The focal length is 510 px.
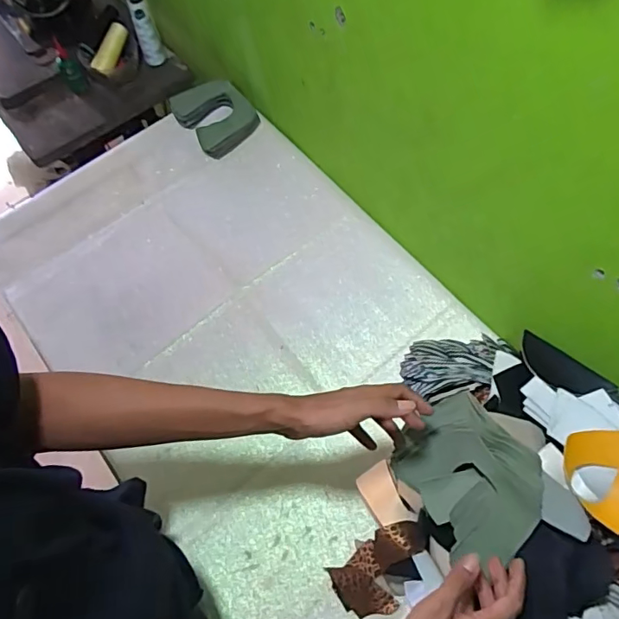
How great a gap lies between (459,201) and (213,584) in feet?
2.072

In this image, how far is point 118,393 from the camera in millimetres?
469

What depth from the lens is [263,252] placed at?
2.994 feet

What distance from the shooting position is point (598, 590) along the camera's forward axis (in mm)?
533

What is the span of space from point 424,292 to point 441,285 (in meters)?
0.033

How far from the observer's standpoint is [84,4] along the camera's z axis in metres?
1.018

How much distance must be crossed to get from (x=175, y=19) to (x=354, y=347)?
0.825 meters

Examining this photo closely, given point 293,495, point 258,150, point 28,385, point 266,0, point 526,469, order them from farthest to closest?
point 258,150 → point 266,0 → point 293,495 → point 526,469 → point 28,385

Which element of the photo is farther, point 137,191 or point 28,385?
point 137,191

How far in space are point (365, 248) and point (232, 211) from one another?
0.853ft

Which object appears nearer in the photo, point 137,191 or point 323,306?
point 323,306

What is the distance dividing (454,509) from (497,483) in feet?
0.192

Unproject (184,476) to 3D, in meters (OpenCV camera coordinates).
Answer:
(-0.187, 0.251, 0.759)

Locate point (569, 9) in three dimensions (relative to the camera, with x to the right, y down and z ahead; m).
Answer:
(0.220, -0.254, 0.428)

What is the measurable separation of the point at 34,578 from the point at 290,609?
0.495m

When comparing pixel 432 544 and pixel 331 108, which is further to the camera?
pixel 331 108

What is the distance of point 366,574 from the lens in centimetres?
68.7

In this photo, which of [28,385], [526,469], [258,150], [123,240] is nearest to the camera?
[28,385]

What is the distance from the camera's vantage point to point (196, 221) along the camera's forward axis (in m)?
0.939

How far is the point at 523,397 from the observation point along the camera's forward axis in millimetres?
669

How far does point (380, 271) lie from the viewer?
2.914 feet

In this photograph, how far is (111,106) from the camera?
1.101 metres

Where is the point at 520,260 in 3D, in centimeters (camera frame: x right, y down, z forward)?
(28.2, -6.5, 67.6)
